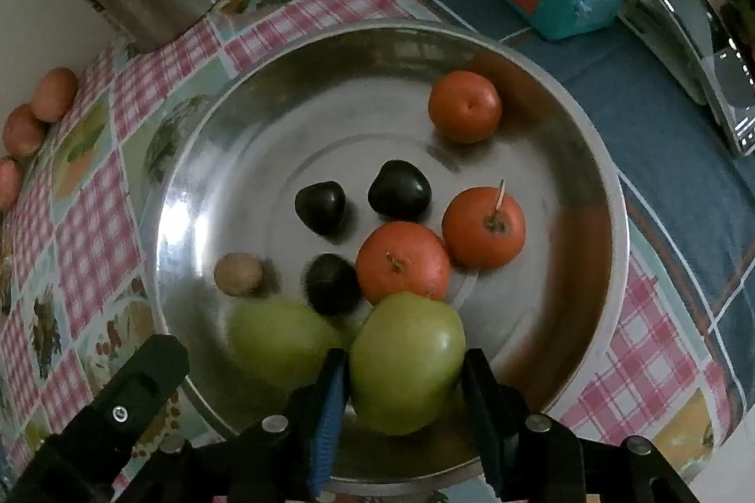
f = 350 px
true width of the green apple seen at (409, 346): 35 mm
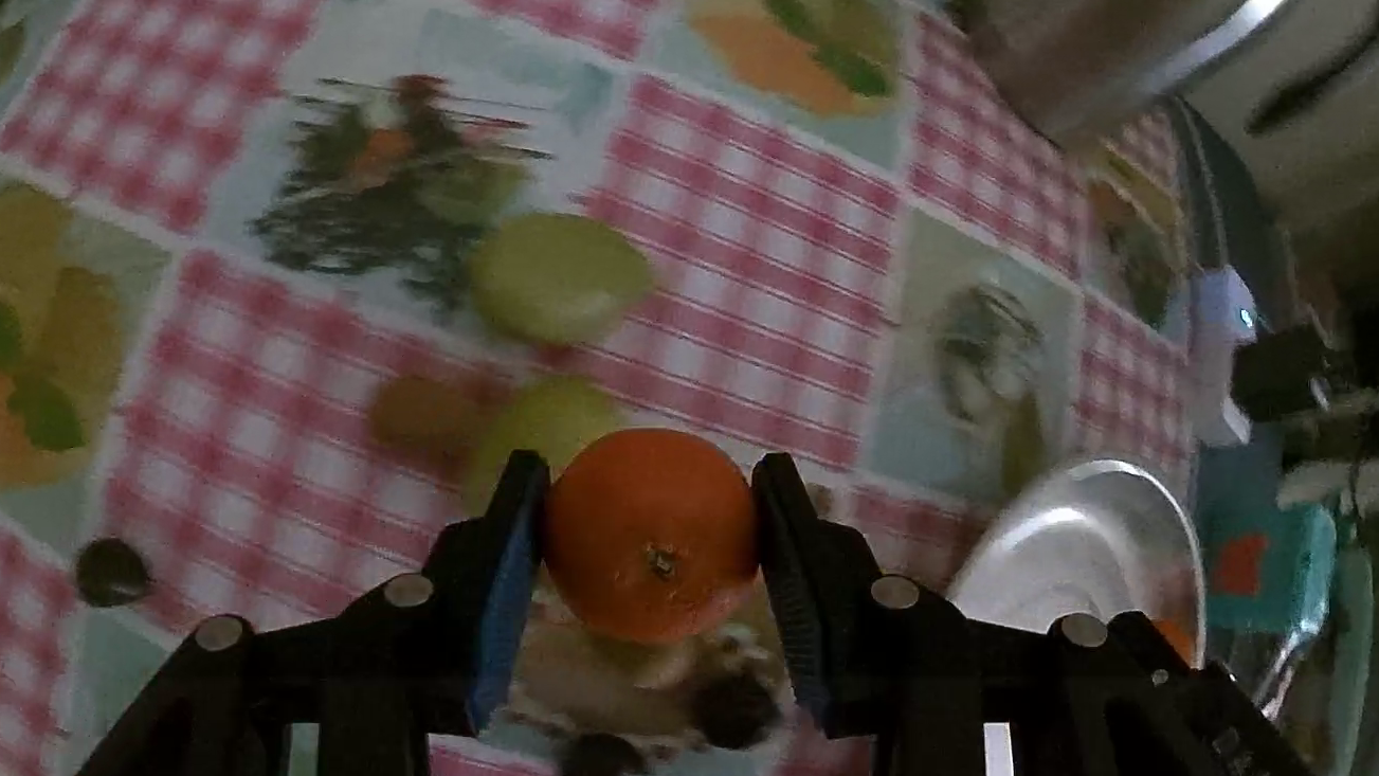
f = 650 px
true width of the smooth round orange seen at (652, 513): 34 mm
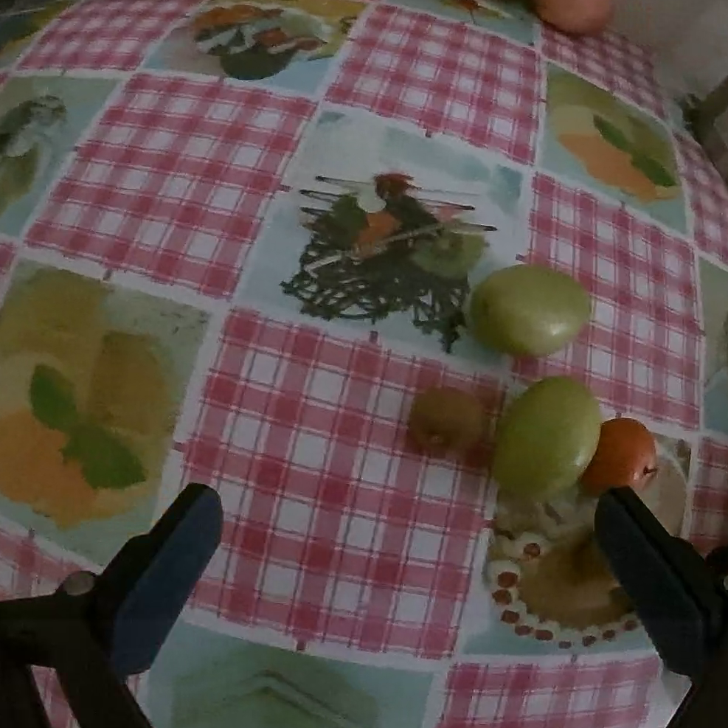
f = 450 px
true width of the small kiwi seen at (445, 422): 29 mm
